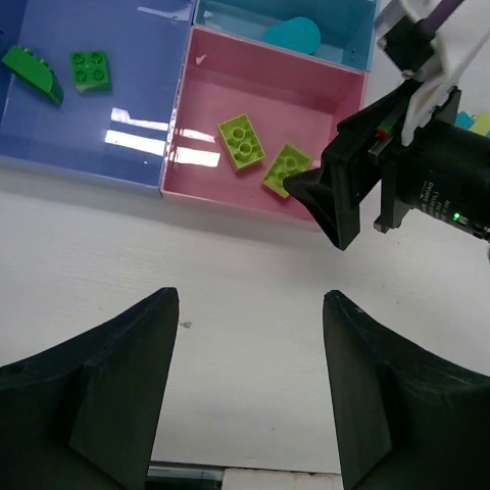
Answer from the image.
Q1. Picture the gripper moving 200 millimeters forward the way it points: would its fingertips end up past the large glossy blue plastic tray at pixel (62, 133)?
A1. no

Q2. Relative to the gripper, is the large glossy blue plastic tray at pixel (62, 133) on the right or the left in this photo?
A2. left

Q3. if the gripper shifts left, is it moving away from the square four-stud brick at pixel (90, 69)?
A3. no

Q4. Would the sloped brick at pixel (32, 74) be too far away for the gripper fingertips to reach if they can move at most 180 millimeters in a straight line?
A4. yes

